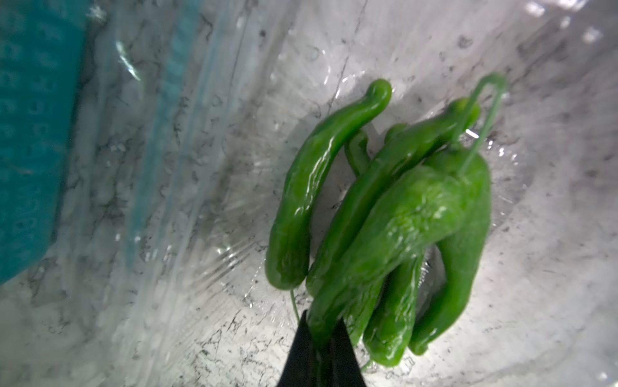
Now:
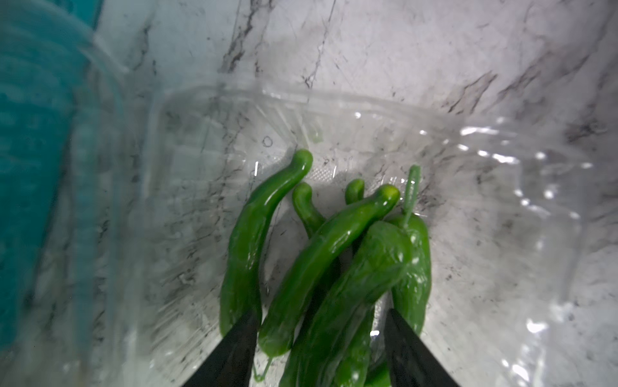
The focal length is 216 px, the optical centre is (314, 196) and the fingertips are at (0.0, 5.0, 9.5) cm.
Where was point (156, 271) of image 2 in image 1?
[187, 197]
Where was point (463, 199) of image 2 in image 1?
[542, 137]
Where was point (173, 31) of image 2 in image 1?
out of view
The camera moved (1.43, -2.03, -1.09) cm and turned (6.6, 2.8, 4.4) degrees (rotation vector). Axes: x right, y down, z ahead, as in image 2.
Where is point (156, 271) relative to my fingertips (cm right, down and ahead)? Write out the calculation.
Match in image 1: (187, 197)
Lens distortion: small, but non-square pixels can throw off triangulation
Depth: about 12.3 cm
Right of the camera: about -9.0 cm
Down from the camera: about 4.0 cm
From the fingertips = (right, down, depth) - fingertips = (-9.0, 4.0, 12.3) - (0.0, 5.0, 9.5) = (-9.0, -1.0, 2.8) cm
Between the fingers? no
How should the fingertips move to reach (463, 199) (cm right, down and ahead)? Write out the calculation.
Match in image 1: (542, 137)
Lens distortion: small
With the camera's turn undone = (542, 137) rotated by (-6.6, -2.8, -4.4) degrees = (511, 150)
Shift in y = 150 - 199 = -49 px
Pixels from centre = 150 - 196 = -46 px
Depth = (focal length * move down - pixels from centre * move ahead) / shift = (216 * (-2.03) - (-46) * (-1.09)) / (-49) = (-438.48 - 50.14) / (-49) = -488.62 / (-49) = 10.0 cm
Right of the camera = (x - centre x) * depth / focal length = (463 - 314) * 10.0 / 216 = 6.9 cm
Down from the camera = (y - centre y) * depth / focal length = (199 - 196) * 10.0 / 216 = 0.1 cm
From the fingertips = (right, down, depth) - fingertips = (6.9, 0.1, 10.0) - (0.0, 5.0, 9.5) = (6.9, -4.9, 0.5) cm
Between the fingers? no
